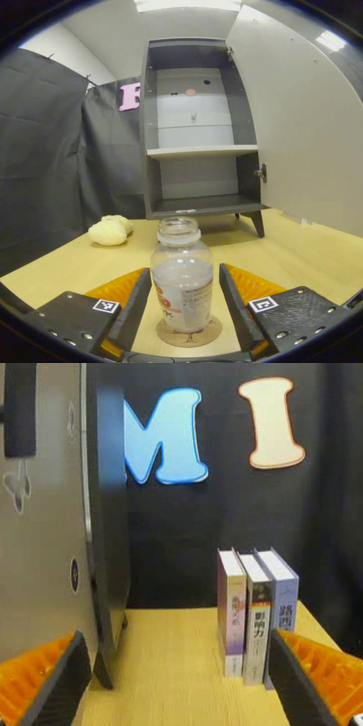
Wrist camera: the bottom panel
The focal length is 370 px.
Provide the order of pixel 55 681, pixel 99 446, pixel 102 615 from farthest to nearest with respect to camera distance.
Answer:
pixel 102 615, pixel 99 446, pixel 55 681

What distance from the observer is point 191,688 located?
61.4 centimetres

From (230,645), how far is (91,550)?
315 mm

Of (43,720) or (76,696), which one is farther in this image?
(76,696)

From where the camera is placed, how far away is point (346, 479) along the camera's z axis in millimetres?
978

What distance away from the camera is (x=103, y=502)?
0.494m

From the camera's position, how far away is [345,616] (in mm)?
1053

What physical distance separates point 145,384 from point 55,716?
1027 millimetres

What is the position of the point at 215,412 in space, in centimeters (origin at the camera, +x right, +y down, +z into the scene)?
(9.9, -42.4, 96.0)

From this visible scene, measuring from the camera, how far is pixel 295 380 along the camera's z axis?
934 millimetres

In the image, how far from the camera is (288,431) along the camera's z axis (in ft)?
3.146

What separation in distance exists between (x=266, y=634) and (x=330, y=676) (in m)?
0.462

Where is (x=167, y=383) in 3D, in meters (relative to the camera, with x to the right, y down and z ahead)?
(-0.039, -0.524, 0.949)

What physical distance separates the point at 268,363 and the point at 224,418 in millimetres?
251

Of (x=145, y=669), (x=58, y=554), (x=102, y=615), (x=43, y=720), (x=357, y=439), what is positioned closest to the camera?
(x=43, y=720)

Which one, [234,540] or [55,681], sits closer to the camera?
[55,681]

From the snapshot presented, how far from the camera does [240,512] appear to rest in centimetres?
100.7

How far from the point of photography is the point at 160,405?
37.59 inches

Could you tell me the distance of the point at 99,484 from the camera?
0.453 m

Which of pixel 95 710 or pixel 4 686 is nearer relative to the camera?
pixel 4 686

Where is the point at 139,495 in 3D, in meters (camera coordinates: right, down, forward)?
(-0.117, -0.152, 0.993)

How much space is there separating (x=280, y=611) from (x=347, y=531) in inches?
23.38

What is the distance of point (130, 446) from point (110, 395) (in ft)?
1.476
